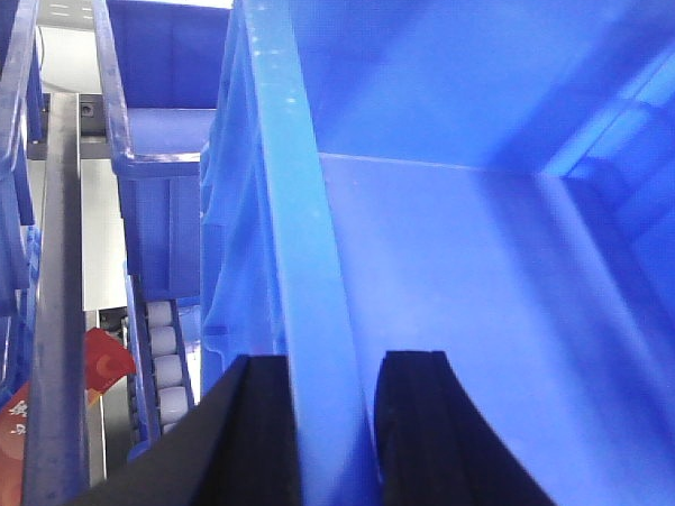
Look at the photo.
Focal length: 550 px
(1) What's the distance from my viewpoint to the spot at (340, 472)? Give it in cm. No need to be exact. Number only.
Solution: 11
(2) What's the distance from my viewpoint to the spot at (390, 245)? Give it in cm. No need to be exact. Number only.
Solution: 36
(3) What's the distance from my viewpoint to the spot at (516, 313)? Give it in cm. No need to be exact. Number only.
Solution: 35
